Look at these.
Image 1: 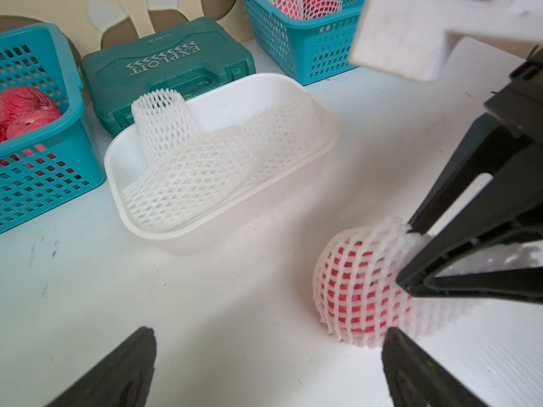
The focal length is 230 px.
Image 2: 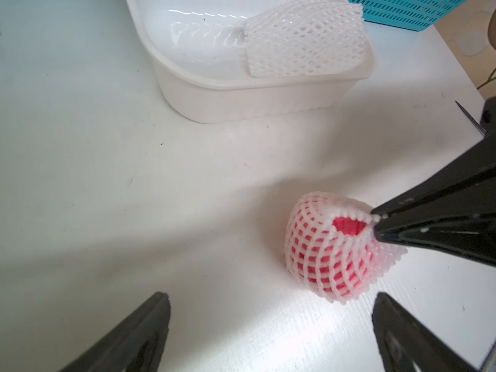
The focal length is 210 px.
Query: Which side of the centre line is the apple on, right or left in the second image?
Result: right
